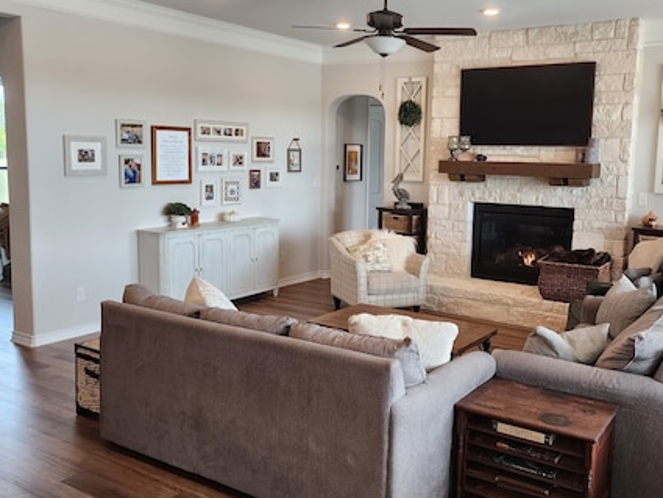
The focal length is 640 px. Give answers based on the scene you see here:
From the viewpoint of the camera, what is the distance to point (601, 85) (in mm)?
5971

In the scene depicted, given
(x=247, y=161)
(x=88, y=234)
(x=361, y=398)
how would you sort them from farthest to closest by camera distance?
(x=247, y=161), (x=88, y=234), (x=361, y=398)

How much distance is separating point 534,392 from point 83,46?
4567 millimetres

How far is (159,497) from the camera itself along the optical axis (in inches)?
122

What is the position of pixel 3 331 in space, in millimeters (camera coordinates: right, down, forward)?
(-2853, 717, 5834)

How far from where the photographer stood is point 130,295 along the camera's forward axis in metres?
3.58

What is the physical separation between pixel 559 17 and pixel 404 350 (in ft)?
14.5

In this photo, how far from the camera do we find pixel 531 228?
6671mm

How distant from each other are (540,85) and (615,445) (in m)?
4.35

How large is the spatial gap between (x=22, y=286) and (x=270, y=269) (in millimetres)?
2536

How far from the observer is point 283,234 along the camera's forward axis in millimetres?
7770

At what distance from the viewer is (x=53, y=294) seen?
17.9ft

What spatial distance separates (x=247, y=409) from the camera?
291cm

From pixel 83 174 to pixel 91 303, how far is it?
113 centimetres

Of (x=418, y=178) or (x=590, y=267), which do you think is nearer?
(x=590, y=267)

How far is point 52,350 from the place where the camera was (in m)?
5.30

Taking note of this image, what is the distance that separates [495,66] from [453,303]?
2.50 metres

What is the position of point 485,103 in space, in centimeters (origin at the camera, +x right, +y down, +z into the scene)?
(162, -152, 662)

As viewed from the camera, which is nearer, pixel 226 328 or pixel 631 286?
pixel 226 328

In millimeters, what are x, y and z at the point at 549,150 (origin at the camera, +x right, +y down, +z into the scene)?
(2215, -997, 6372)

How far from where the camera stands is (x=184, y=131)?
6.39 metres

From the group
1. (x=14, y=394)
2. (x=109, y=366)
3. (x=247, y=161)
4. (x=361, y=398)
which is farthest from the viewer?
(x=247, y=161)

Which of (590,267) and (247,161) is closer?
(590,267)
